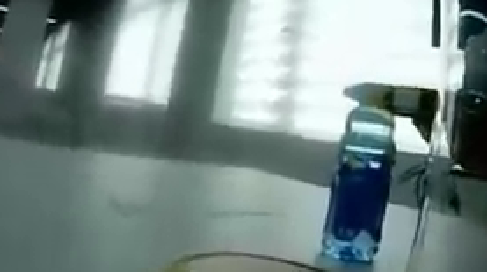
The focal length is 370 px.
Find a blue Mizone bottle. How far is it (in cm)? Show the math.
Location: (361, 188)
Edge pixels: (333, 179), (389, 190)
Size in pixels = √((389 − 333)² + (190 − 179)²) = 57 px
True size ≈ 6.7 cm
Depth = focal length × true size ÷ size in pixels = 370 × 6.7 ÷ 57 = 43.5 cm
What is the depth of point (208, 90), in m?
2.554
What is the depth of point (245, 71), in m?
2.310
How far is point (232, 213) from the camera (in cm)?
60.0
